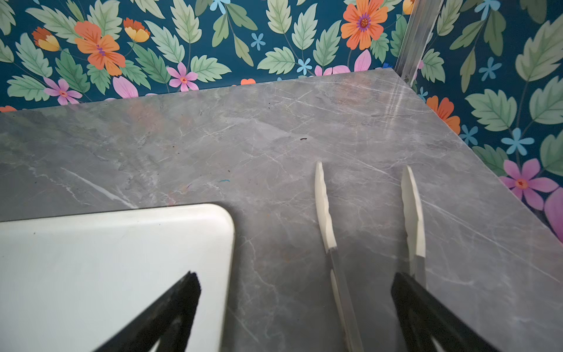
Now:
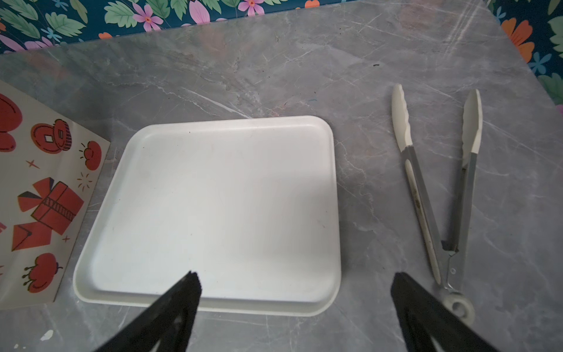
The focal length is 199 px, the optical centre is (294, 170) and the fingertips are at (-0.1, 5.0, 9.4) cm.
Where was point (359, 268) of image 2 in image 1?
out of view
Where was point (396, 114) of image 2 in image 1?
[317, 201]
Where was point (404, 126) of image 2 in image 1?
[324, 218]
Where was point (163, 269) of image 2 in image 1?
out of view
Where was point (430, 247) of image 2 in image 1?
out of view
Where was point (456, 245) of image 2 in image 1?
out of view
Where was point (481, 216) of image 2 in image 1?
out of view
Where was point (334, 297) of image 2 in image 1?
out of view
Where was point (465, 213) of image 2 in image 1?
out of view
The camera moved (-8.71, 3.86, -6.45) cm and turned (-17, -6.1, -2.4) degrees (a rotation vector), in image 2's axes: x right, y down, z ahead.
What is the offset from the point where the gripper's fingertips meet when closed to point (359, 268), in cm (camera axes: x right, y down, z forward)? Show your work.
In image 1: out of view, so can't triangulate
Estimated depth ≈ 20.7 cm
Right of the camera ≈ 6.8 cm
Down from the camera ≈ 9.7 cm
Offset = (right, down, depth) − fingertips = (6.8, 9.7, 20.7) − (-0.1, 5.0, 9.4) = (6.9, 4.7, 11.3) cm
Would closing now pinch that exact spot? no
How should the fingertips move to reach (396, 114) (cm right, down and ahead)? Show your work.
In image 1: (317, 201)
Lens distortion: small
With the camera's turn undone = (317, 201) rotated by (17, 6.1, 2.4) degrees = (339, 143)
Parallax in x = 339 − 396 = -57 px
Pixels from centre = 339 − 294 = 45 px
Depth = (focal length × move right − pixels from centre × move ahead) ÷ parallax = (199 × (-8.71) − 45 × (-6.45)) ÷ (-57) = (-1733.29 − (-290.25)) ÷ (-57) = -1443.04 ÷ (-57) = 25.3 cm
Right of the camera ≈ 13.0 cm
Down from the camera ≈ -6.6 cm
Offset = (right, down, depth) − fingertips = (13.0, -6.6, 25.3) − (-0.1, 5.0, 9.4) = (13.1, -11.6, 15.9) cm
Would closing now pinch that exact spot? no
